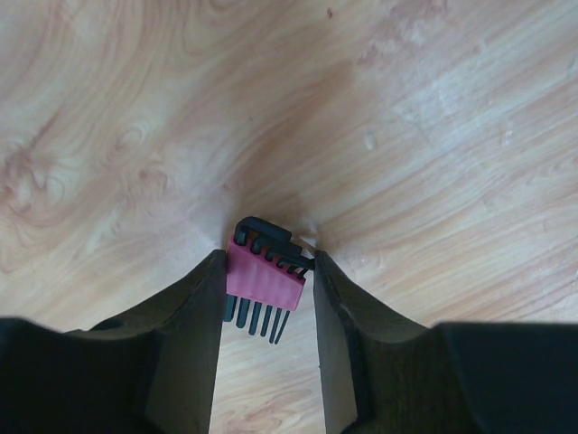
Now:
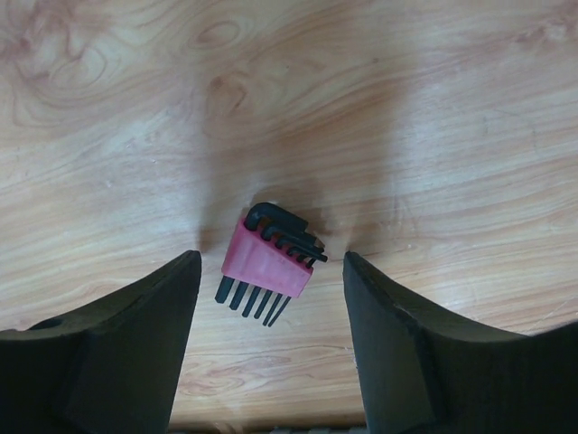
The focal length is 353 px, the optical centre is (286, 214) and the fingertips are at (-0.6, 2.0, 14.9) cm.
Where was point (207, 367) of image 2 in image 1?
[242, 412]
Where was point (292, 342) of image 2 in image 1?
[304, 374]
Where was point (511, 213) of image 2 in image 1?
[443, 206]
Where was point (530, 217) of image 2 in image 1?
[464, 204]
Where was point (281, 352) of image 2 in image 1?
[299, 385]
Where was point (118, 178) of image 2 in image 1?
[106, 267]
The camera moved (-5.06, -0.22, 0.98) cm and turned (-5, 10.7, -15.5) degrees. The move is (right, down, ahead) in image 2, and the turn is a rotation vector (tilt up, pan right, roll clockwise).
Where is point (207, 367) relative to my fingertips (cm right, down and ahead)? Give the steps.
In image 1: (242, 412)
Lens distortion: small
Corrected for the turn = (242, 412) rotated by (5, -10.7, 15.5) degrees = (128, 355)
Parallax in x = 128 − 207 = -79 px
Pixels from centre = 128 − 286 = -158 px
Depth = (focal length × move right − pixels from centre × move ahead) / parallax = (353 × (-5.06) − (-158) × 0.98) / (-79) = (-1786.18 − (-154.84)) / (-79) = -1631.34 / (-79) = 20.6 cm
Right of the camera = (x − centre x) × depth / focal length = (207 − 286) × 20.6 / 353 = -4.6 cm
Down from the camera = (y − centre y) × depth / focal length = (367 − 214) × 20.6 / 353 = 8.9 cm
Offset = (right, down, depth) − fingertips = (-4.6, 8.9, 20.6) − (-0.6, 2.0, 14.9) = (-4.0, 6.9, 5.7) cm
Between the fingers? no
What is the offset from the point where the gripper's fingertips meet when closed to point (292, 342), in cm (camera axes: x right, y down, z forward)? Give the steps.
In image 1: (304, 374)
Lens distortion: small
Corrected for the turn = (304, 374) rotated by (5, -10.7, 15.5) degrees = (200, 331)
Parallax in x = 200 − 292 = -92 px
Pixels from centre = 200 − 286 = -86 px
Depth = (focal length × move right − pixels from centre × move ahead) / parallax = (353 × (-5.06) − (-86) × 0.98) / (-92) = (-1786.18 − (-84.28)) / (-92) = -1701.9 / (-92) = 18.5 cm
Right of the camera = (x − centre x) × depth / focal length = (292 − 286) × 18.5 / 353 = 0.3 cm
Down from the camera = (y − centre y) × depth / focal length = (342 − 214) × 18.5 / 353 = 6.7 cm
Offset = (right, down, depth) − fingertips = (0.3, 6.7, 18.5) − (-0.6, 2.0, 14.9) = (0.9, 4.7, 3.6) cm
Between the fingers? no
